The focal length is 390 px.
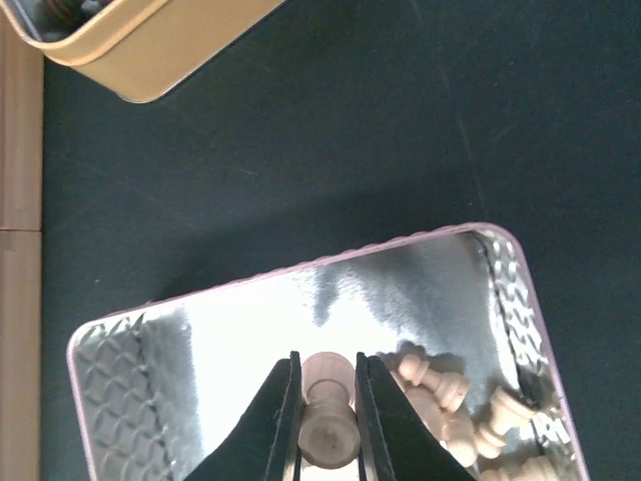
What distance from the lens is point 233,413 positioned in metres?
0.188

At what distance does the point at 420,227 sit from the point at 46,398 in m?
0.214

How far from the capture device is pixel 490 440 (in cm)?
15.3

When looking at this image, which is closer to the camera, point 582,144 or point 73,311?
point 582,144

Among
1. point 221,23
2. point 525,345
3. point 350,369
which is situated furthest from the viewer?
point 221,23

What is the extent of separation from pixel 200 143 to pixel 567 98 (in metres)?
0.169

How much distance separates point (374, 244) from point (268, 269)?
51 millimetres

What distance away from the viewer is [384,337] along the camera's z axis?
0.581 feet

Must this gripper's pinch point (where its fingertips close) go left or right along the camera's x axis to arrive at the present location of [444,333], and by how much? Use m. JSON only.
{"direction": "right", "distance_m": 0.054}

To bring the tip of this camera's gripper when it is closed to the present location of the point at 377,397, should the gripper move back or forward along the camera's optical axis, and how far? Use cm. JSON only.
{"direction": "back", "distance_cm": 2.7}

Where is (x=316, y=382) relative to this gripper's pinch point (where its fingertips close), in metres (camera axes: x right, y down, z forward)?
(-0.003, 0.001, 0.001)

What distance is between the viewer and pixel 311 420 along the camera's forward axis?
0.080 meters

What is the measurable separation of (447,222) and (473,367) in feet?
0.210

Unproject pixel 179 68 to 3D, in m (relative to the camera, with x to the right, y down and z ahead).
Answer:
(-0.066, -0.083, 0.188)

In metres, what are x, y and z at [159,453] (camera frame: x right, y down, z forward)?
(-0.076, 0.102, 0.188)

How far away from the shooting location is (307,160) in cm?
18.6

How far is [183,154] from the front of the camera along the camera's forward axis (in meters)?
0.197

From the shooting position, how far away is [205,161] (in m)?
0.195

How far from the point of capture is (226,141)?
19.3 cm

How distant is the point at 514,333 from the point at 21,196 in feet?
0.789

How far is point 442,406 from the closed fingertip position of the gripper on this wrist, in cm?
8.4

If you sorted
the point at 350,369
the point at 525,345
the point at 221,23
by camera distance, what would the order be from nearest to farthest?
the point at 350,369
the point at 525,345
the point at 221,23

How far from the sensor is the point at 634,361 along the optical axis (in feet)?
0.532

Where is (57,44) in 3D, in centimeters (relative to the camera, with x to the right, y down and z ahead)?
(-9.7, -7.4, 14.6)

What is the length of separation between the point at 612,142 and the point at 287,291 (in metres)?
0.155

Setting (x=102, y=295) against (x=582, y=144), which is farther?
(x=102, y=295)
